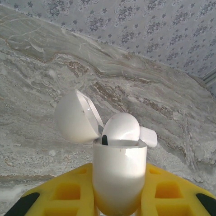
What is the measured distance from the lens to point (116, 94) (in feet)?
1.483

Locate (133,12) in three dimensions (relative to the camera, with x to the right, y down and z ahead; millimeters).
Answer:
(73, -269, 494)

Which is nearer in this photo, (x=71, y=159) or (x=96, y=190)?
(x=96, y=190)

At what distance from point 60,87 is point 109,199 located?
328 millimetres

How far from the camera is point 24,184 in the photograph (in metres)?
0.249

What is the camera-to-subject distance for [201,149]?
1.767ft

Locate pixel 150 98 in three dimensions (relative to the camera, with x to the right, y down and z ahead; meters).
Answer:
(0.127, -0.029, 0.526)

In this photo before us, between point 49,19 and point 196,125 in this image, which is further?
point 196,125

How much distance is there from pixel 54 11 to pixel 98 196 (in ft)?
1.618

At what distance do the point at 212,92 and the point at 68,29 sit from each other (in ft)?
2.490

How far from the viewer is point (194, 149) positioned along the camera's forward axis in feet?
1.692

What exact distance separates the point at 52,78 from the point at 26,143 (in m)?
0.148

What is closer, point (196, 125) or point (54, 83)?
point (54, 83)

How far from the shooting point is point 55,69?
0.383 m

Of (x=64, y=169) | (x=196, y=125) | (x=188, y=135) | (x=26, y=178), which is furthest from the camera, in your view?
(x=196, y=125)

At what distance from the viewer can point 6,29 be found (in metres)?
0.369

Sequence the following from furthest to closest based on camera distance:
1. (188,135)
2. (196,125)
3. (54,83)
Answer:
(196,125) > (188,135) > (54,83)

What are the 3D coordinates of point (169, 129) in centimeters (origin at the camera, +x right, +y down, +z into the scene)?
(17.3, 6.1, 49.8)

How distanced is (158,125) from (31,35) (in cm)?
38.2

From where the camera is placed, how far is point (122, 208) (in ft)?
0.215

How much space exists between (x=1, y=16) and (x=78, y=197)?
0.439m

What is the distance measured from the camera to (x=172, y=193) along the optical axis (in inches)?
2.82

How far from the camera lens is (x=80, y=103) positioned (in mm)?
76
